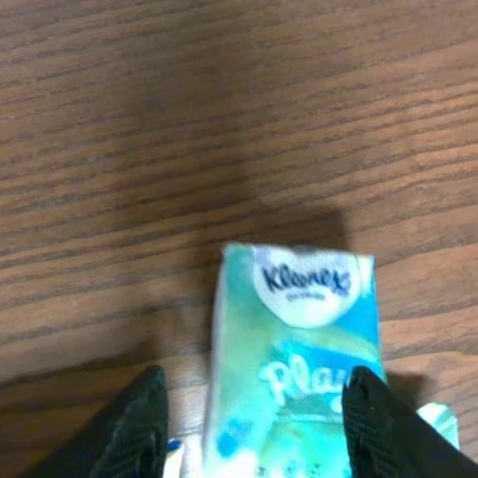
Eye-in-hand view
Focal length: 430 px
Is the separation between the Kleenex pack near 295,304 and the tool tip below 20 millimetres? no
